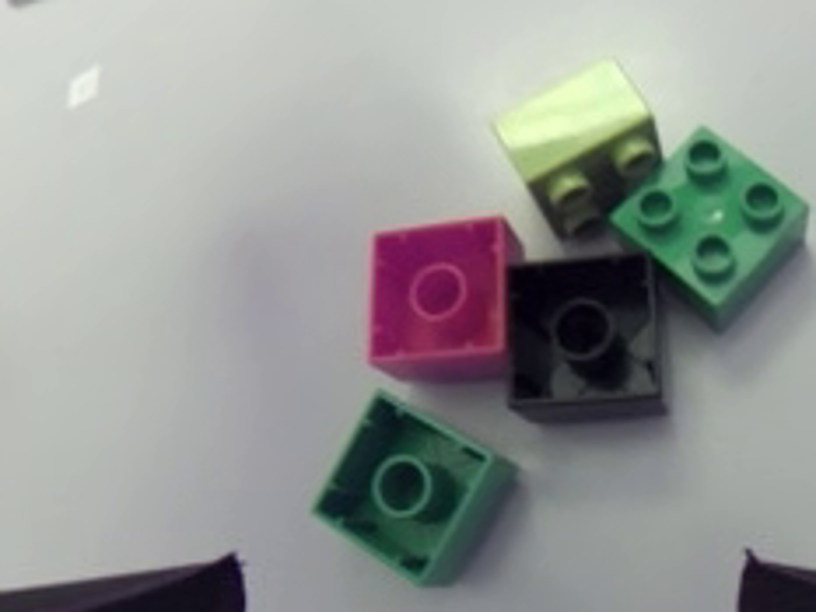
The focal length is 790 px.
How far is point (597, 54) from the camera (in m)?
0.201
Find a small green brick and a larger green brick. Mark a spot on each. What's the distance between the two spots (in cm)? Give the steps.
Small green brick: at (712, 218), depth: about 16.2 cm
Larger green brick: at (418, 484), depth: about 17.8 cm
Gap in the image plane: about 8.6 cm
Depth gap = 17.8 - 16.2 = 1.6 cm
Straight-line distance = sqrt(gap in the image plane^2 + depth gap^2) = sqrt(8.6^2 + 1.6^2) = 8.7 cm
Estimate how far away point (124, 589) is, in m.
0.077
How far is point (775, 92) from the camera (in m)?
0.183
